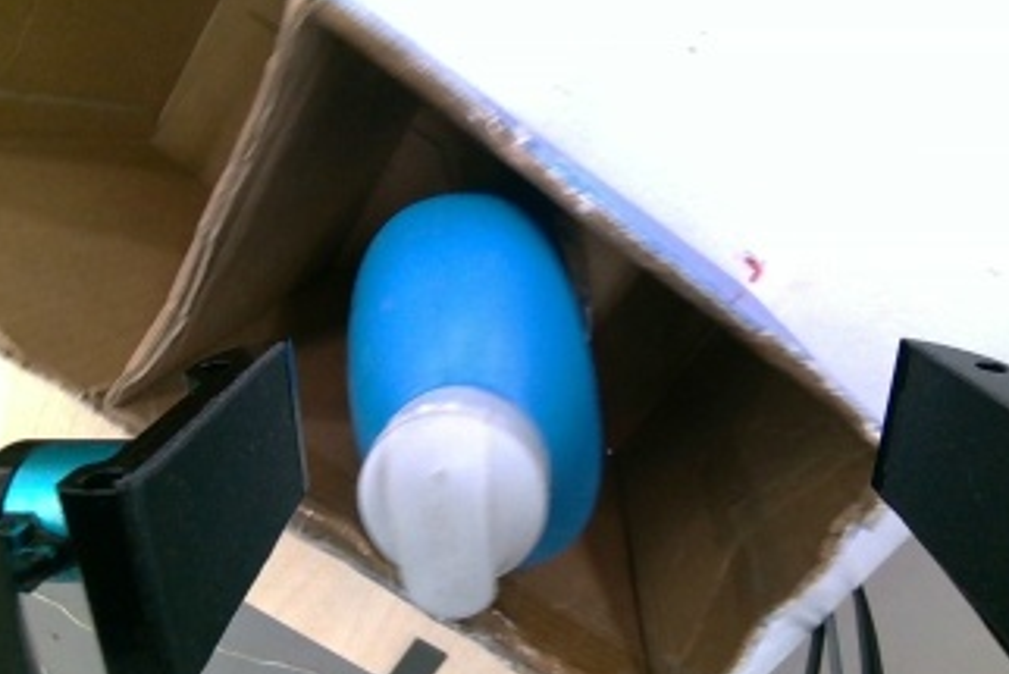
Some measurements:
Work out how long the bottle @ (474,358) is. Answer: about 8 cm
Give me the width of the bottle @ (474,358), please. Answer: about 5 cm
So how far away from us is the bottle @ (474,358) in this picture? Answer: about 13 cm
